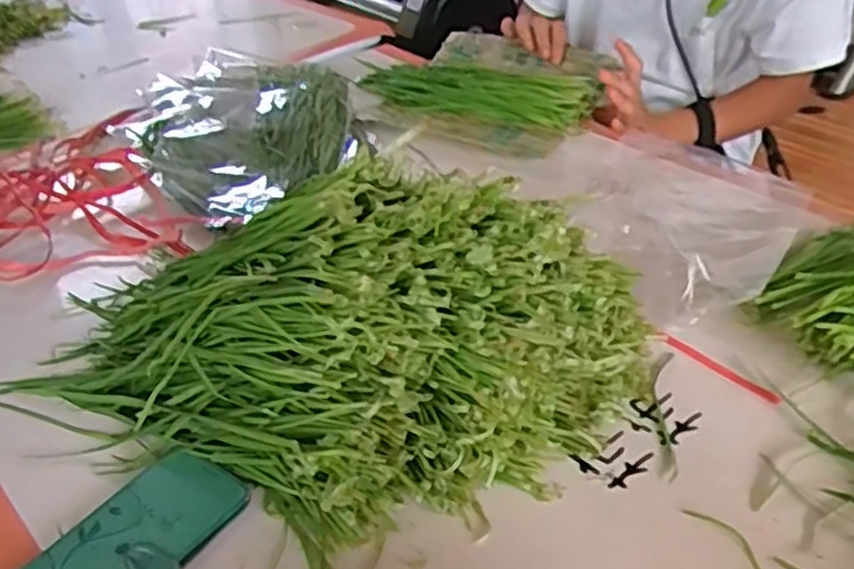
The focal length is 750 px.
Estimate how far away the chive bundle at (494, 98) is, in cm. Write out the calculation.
Endpoints: (358, 82), (594, 107)
Actual span ≈ 28.7 cm
Span in the image = √((594 - 358)² + (107 - 82)²) = 237 px
Distance = focal length × actual span / span in the image = 750 × 28.7 / 237 = 90.8 cm
